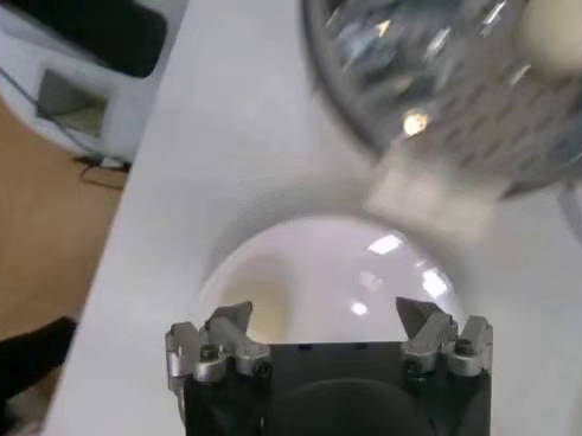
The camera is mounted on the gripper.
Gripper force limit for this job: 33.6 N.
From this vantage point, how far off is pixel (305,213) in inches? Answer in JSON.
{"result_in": 18.0}
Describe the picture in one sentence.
A gripper hovers over a white table holding a shiny white plate and a round, perforated silver item, with a brown floor visible to the left.
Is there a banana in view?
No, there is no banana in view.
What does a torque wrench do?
It tightens a fastener to a chosen torque.
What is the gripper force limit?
33.6 N
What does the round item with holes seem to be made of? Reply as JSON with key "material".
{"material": "metal"}
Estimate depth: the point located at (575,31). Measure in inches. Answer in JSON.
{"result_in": 10.9}
